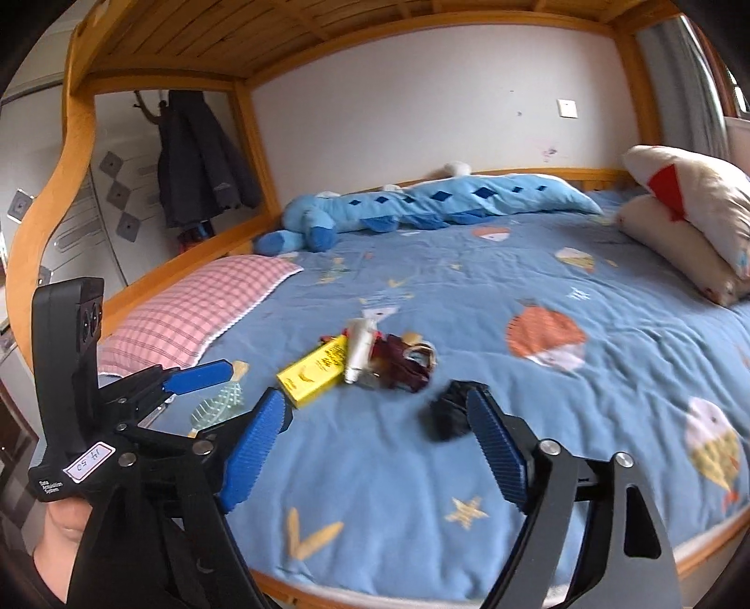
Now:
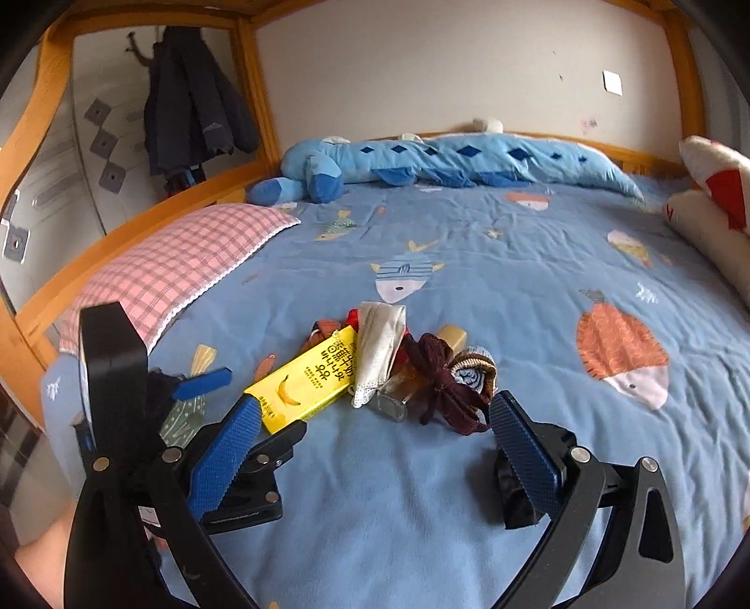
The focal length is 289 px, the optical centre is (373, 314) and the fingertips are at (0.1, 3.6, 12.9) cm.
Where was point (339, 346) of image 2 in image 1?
[336, 347]
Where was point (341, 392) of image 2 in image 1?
[339, 374]
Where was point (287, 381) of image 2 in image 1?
[304, 368]
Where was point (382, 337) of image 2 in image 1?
[362, 338]
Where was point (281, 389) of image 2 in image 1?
[301, 372]
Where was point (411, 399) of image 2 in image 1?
[381, 373]
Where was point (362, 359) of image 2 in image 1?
[350, 352]
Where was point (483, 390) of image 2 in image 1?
[426, 365]
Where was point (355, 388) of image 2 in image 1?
[347, 370]
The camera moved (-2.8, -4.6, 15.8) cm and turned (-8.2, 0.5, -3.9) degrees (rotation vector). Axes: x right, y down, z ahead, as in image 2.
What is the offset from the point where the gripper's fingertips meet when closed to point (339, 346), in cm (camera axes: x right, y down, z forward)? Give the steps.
Same point in image 1: (336, 347)
Lens distortion: small
With the camera's turn undone = (336, 347) rotated by (8.2, -0.5, 3.9) degrees = (333, 303)
Parallax in y = 303 − 346 = -43 px
Pixels from centre = 303 − 314 = -11 px
Depth = (focal length × move down − pixels from centre × move ahead) / parallax = (289 × (-4.6) − (-11) × 15.8) / (-43) = (-1329.4 − (-173.8)) / (-43) = -1155.6 / (-43) = 26.9 cm
Right of the camera = (x − centre x) × depth / focal length = (339 − 373) × 26.9 / 289 = -3.2 cm
Down from the camera = (y − centre y) × depth / focal length = (346 − 314) × 26.9 / 289 = 3.0 cm
Offset = (right, down, depth) − fingertips = (-3.2, 3.0, 26.9) − (0.1, 3.6, 12.9) = (-3.3, -0.6, 14.0) cm
If I closed now, would that point be between the fingertips? no
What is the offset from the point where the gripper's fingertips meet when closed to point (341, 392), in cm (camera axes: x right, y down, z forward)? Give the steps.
Same point in image 1: (339, 374)
Lens distortion: small
With the camera's turn undone = (339, 374) rotated by (8.2, -0.5, 3.9) degrees = (335, 329)
Parallax in y = 329 − 392 = -63 px
Pixels from centre = 329 − 314 = 15 px
Depth = (focal length × move down − pixels from centre × move ahead) / parallax = (289 × (-4.6) − 15 × 15.8) / (-63) = (-1329.4 − 237) / (-63) = -1566.4 / (-63) = 24.9 cm
Right of the camera ≈ -2.8 cm
Down from the camera ≈ 6.9 cm
Offset = (right, down, depth) − fingertips = (-2.8, 6.9, 24.9) − (0.1, 3.6, 12.9) = (-2.9, 3.3, 12.0) cm
If I closed now, would that point be between the fingertips? no
